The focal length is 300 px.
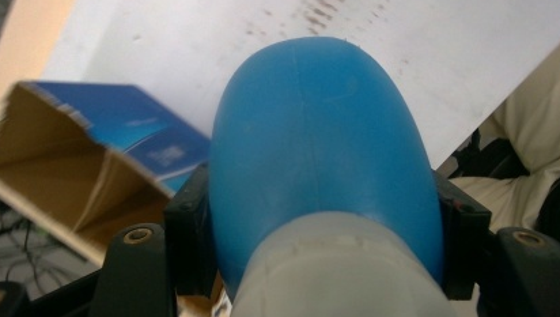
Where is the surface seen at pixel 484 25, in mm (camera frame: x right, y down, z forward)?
(253, -165, 360)

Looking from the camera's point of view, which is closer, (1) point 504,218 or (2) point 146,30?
(2) point 146,30

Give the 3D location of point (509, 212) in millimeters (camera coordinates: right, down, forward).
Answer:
(404, 96, 514)

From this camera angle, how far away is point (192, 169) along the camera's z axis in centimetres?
30.1

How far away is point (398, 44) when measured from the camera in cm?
37.3

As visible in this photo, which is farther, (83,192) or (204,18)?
(204,18)

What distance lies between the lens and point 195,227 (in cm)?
7.3

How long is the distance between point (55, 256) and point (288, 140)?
5.085 feet

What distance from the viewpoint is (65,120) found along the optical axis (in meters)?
0.30

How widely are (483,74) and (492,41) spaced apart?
0.04 meters

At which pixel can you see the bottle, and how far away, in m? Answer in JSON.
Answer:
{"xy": [322, 159], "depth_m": 0.068}

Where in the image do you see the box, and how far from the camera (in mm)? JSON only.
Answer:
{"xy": [95, 165], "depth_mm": 352}

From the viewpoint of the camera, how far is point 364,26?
37.1 centimetres

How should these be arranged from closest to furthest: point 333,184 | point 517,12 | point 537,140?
point 333,184, point 517,12, point 537,140

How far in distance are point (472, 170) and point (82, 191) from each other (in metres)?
0.69

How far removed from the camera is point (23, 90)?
0.779ft

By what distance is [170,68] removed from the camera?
40.0 cm

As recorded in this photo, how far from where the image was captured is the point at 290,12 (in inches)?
14.59

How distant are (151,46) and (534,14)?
1.582ft
